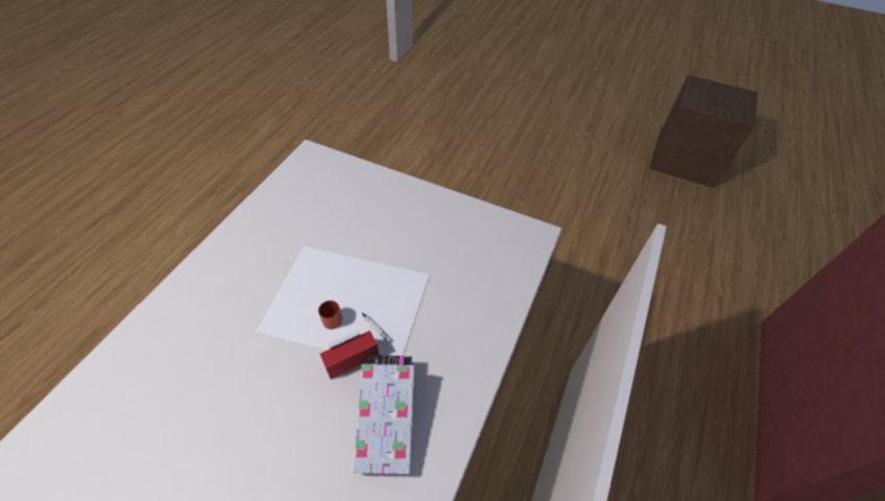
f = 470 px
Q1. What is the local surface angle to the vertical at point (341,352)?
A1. Around 90°

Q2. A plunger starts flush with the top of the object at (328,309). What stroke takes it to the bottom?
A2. Around 0.047m

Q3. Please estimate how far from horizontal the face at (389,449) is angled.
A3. Around 17°

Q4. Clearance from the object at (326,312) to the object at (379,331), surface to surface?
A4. Around 0.042m

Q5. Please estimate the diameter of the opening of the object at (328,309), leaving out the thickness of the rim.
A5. Around 0.045m

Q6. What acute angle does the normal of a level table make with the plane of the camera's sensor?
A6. Around 52°

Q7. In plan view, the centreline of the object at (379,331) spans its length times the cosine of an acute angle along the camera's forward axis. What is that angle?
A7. Around 46°

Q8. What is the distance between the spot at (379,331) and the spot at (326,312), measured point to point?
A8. Around 0.133m

